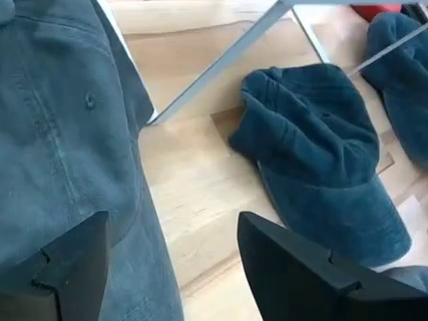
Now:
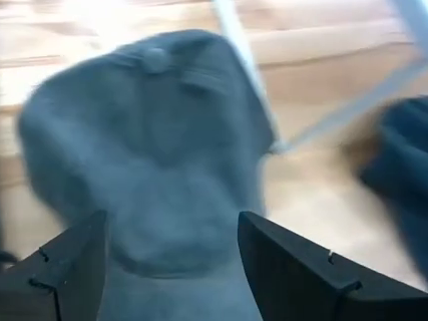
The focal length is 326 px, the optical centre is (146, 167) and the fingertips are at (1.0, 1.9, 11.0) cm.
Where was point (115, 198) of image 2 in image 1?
out of view
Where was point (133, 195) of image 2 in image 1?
out of view
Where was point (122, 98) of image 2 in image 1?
out of view
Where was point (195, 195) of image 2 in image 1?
[65, 172]
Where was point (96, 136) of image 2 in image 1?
out of view
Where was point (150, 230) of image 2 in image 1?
[13, 221]
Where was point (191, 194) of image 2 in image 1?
[60, 171]
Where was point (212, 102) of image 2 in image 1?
[77, 58]
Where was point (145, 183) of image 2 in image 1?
out of view
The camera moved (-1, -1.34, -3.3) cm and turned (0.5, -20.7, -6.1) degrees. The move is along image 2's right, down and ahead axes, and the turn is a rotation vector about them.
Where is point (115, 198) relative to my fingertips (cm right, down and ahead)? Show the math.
Same point in image 1: out of view, so can't triangulate
Depth by eye ≈ 19.6 cm
Right of the camera = (x - centre x) · depth / focal length = (115 - 146) · 19.6 / 326 = -1.9 cm
Down from the camera = (y - centre y) · depth / focal length = (198 - 167) · 19.6 / 326 = 1.9 cm
From the fingertips = (right, down, depth) - fingertips = (-1.9, 1.9, 19.6) - (1.0, 1.9, 11.0) = (-2.9, 0.0, 8.6) cm
Between the fingers? no
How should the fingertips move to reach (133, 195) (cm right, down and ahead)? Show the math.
Same point in image 1: out of view, so can't triangulate
Depth by eye ≈ 19.8 cm
Right of the camera = (x - centre x) · depth / focal length = (133 - 146) · 19.8 / 326 = -0.8 cm
Down from the camera = (y - centre y) · depth / focal length = (195 - 167) · 19.8 / 326 = 1.7 cm
From the fingertips = (right, down, depth) - fingertips = (-0.8, 1.7, 19.8) - (1.0, 1.9, 11.0) = (-1.8, -0.2, 8.8) cm
Between the fingers? no
